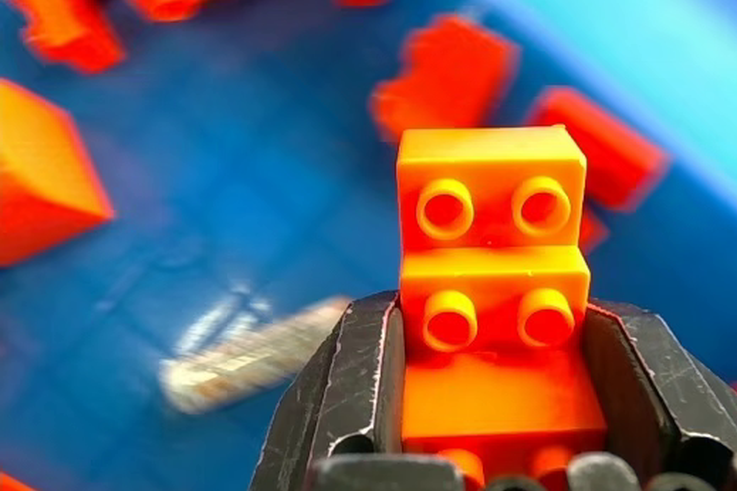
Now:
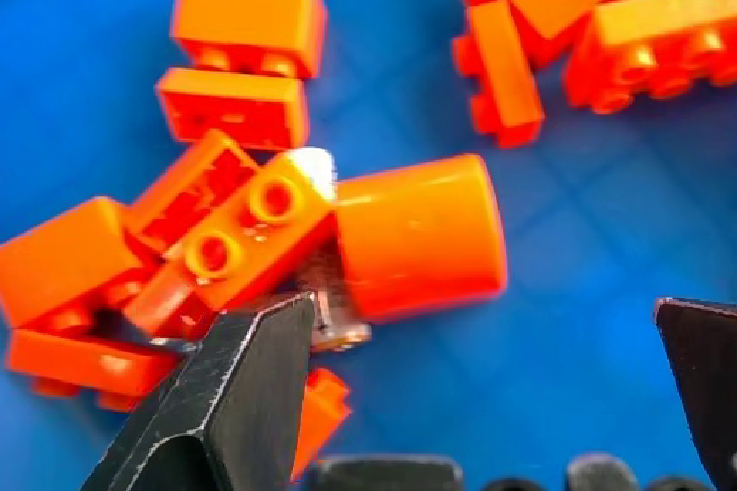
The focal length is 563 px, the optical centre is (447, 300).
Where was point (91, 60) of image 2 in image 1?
out of view
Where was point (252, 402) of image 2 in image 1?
on the gripper
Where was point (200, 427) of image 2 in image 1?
on the gripper
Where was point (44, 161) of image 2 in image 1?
out of view
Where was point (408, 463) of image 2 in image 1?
on the gripper
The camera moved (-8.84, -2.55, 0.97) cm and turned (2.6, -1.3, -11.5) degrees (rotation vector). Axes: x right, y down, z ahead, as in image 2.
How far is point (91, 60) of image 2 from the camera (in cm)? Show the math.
In image 1: out of view, so can't triangulate
Estimated depth ≈ 15.0 cm
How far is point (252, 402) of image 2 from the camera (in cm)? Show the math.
In image 1: it moves with the camera, so can't triangulate
Estimated depth ≈ 7.2 cm
